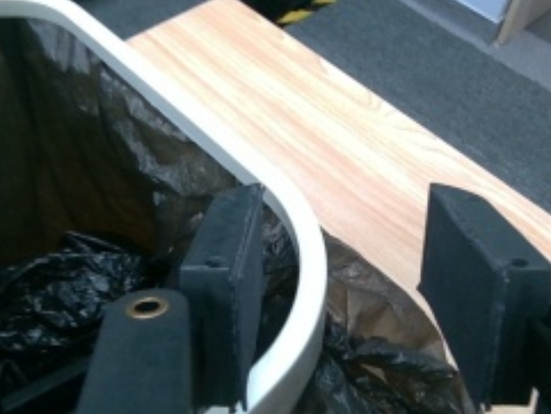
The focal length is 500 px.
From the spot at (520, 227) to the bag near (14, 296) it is 0.44 metres.
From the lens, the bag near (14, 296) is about 0.19 metres away.
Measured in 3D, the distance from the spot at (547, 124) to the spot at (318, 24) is 0.78 metres.
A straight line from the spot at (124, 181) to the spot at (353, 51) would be 1.46 metres long.
